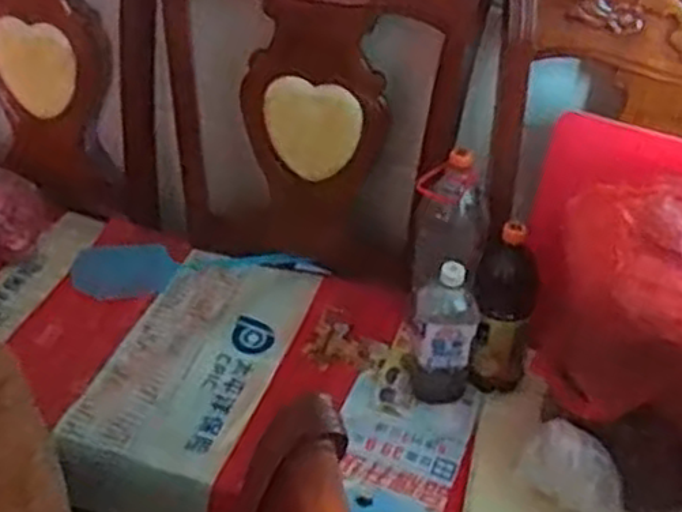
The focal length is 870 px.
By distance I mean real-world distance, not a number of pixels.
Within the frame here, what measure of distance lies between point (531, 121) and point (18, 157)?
2.951ft

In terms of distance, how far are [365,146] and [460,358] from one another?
1.188ft

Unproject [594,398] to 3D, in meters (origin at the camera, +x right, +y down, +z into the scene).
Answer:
(0.288, 0.162, 0.979)

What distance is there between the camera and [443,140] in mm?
1238

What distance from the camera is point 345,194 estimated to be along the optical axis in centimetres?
138.6

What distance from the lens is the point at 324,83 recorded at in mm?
1278

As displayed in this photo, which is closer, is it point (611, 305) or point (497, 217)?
point (611, 305)

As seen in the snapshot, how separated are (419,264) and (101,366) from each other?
1.611ft

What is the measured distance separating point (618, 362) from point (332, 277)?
0.584 m

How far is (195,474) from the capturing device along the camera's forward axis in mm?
1176

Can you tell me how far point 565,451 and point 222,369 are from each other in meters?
0.520

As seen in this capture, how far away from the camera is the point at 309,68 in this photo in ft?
4.195

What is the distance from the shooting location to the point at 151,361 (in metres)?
1.291

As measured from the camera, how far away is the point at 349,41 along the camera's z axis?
1254mm

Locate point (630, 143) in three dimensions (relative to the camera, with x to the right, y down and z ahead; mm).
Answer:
(373, -144, 1106)

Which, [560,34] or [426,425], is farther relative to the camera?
[426,425]

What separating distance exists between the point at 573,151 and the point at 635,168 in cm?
8.2

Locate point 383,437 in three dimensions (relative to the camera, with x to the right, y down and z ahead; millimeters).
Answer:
(58, 249, 1189)

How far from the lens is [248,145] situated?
4.637ft

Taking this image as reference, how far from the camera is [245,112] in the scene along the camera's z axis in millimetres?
1370

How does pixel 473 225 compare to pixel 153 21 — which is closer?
pixel 473 225

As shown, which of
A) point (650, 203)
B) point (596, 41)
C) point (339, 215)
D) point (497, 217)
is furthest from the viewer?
point (339, 215)

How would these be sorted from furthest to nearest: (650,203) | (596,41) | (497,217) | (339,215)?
(339,215) > (497,217) > (596,41) > (650,203)
